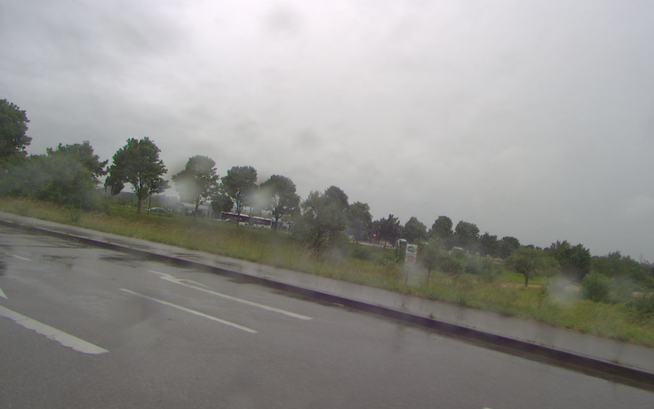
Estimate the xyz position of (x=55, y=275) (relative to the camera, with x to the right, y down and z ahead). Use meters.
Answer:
(-4.73, 1.20, 7.94)

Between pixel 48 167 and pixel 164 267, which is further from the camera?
pixel 48 167

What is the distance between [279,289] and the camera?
962 cm

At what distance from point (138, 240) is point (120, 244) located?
7.49ft

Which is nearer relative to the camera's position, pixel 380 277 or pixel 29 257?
pixel 29 257

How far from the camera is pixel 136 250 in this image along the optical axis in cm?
1253

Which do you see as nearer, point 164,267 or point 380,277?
point 164,267

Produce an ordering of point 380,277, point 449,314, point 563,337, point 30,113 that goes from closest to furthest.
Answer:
point 563,337 < point 449,314 < point 380,277 < point 30,113

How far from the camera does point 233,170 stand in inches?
2905

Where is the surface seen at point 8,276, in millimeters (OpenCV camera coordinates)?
(-5032, 1118, 7272)

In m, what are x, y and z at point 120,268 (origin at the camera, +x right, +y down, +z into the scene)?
(-4.46, 1.35, 9.73)

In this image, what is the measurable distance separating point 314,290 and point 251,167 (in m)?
65.8

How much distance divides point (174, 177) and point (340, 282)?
198 ft

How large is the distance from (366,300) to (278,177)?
236 feet

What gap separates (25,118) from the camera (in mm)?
46933

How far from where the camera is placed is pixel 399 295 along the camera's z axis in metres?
10.1

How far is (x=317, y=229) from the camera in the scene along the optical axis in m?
45.1

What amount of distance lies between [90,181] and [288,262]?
40.5 meters

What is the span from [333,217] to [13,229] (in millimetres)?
31883

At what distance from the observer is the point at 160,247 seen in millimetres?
14086

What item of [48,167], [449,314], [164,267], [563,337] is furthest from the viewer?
[48,167]

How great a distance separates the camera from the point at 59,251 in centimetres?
1108

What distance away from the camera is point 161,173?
6132 cm
